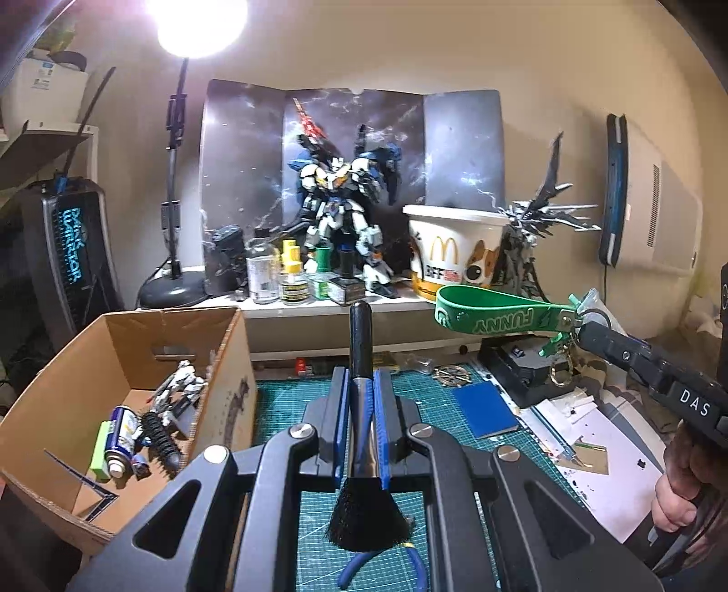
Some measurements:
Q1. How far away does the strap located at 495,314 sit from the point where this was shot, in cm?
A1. Roughly 14.4 cm from the viewpoint.

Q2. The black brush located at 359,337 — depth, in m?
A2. Looks like 0.135 m.

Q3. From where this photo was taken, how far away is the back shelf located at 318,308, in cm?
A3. 41.0 cm, roughly.

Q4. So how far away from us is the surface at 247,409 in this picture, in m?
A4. Close to 0.338 m.

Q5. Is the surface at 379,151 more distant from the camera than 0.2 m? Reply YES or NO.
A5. YES

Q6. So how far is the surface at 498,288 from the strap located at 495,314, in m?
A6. The distance is about 0.394 m.

